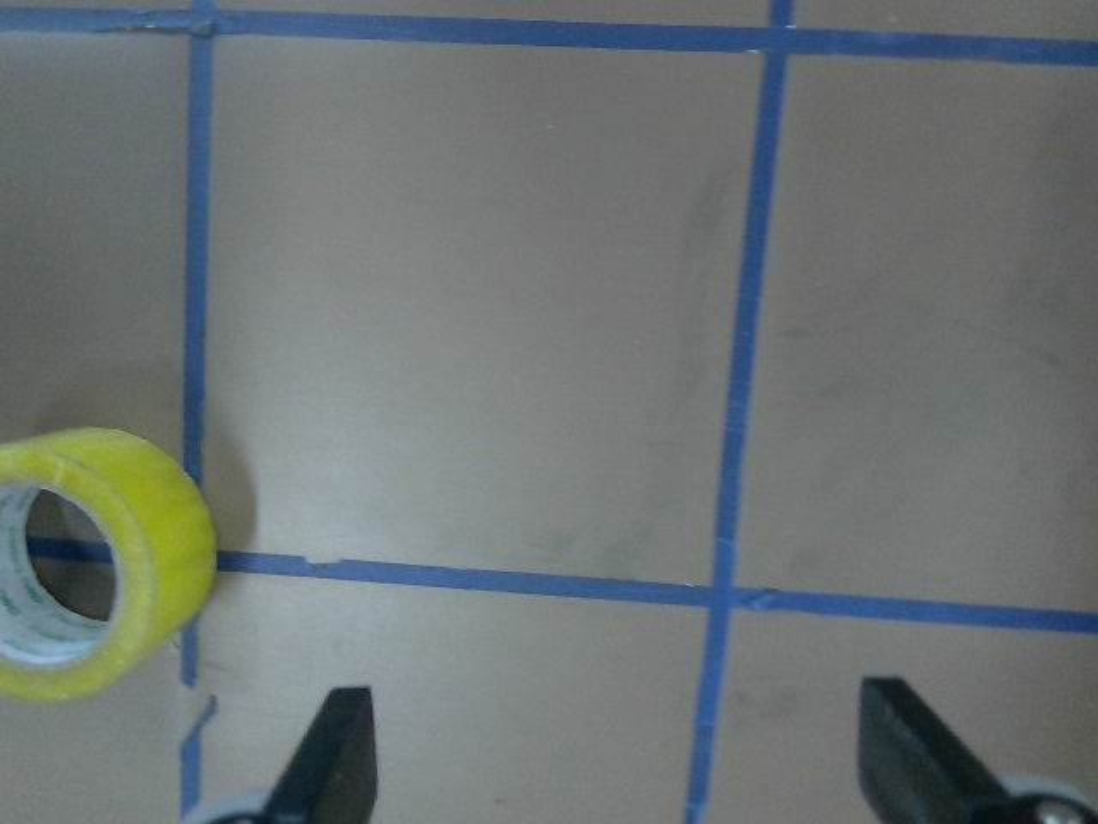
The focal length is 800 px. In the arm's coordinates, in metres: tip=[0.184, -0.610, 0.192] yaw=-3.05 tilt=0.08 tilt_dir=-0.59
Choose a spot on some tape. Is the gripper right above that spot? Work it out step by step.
Tape: at (59, 653)
Where the gripper would land: (607, 512)
Gap right in the image ≈ -0.243 m
Gap up in the image ≈ -0.055 m
Image right, in the arm's axes = (cos(yaw), sin(yaw)) = (cos(-3.05), sin(-3.05)) = (-0.996, -0.091)
Image up, in the arm's axes = (-sin(yaw), cos(yaw)) = (0.091, -0.996)
Move = gap right × image right + gap up × image up = -0.243 × (-0.996, -0.091) + (-0.055) × (0.091, -0.996) = (0.237, 0.077) m
Goal = tip + move = (0.184, -0.610) + (0.237, 0.077) = (0.421, -0.533) m
Length of the move = √(0.237² + 0.077²) = 0.249 m
Lined up (within 0.02 m)? 0.249 ≥ 0.02, so no
